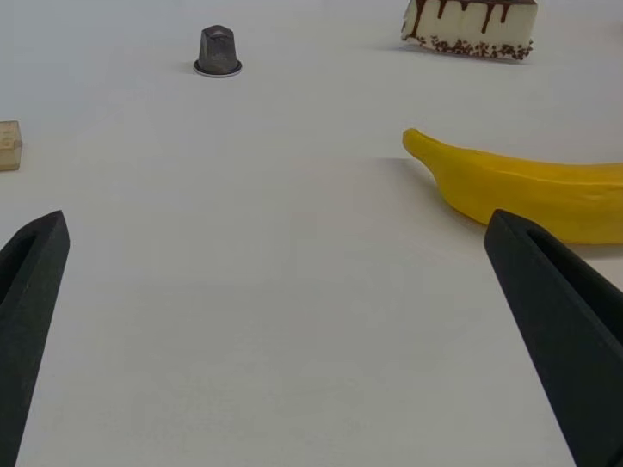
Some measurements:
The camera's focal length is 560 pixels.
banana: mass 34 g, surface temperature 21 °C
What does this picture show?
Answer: A pale tabletop seen between two dark gripper fingers, with a yellow banana-shaped object, a slice of cake, a small dark capsule and part of a light wooden piece on it.
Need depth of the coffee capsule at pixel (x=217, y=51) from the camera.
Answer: Roughly 39.0 centimetres
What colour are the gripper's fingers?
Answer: They are dark grey, almost black.
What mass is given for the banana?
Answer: 34 g
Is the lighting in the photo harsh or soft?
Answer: The lighting is soft, with only faint shadows.
